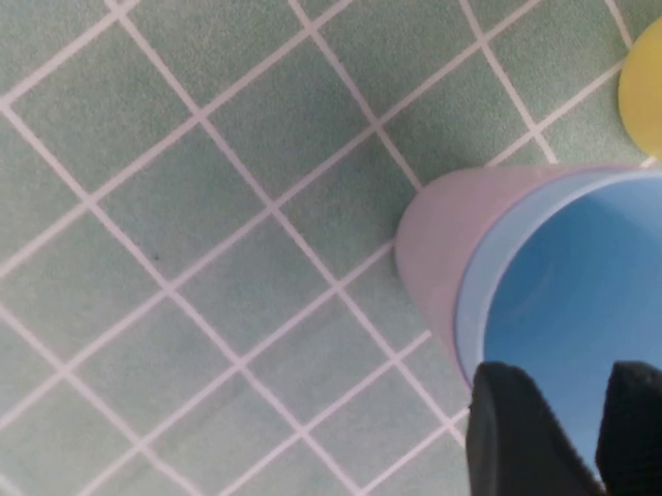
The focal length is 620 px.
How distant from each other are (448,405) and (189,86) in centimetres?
16.7

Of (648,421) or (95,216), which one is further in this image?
(95,216)

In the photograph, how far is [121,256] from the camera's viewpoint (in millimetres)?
240

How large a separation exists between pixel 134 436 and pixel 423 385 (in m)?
0.120

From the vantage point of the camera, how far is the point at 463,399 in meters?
0.269

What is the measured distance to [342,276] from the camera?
0.820 feet

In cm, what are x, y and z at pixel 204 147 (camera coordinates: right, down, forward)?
(-4.5, -4.1, 23.3)

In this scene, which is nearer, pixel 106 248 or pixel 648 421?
pixel 648 421

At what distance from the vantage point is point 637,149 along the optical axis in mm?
251

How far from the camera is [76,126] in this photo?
0.226m

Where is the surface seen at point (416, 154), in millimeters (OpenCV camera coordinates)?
(35, -40, 241)

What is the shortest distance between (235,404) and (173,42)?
0.142 metres

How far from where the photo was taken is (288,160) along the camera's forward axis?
0.236m

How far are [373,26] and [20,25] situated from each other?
0.123 m

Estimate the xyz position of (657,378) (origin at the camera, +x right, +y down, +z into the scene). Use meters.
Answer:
(0.056, 0.020, 0.106)

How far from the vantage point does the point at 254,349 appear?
253 millimetres

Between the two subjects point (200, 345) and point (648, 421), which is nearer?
point (648, 421)

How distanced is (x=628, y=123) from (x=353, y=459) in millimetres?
175

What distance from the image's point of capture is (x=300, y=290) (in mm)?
249

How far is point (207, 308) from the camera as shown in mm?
248

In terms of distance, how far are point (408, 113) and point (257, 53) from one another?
6.0 centimetres
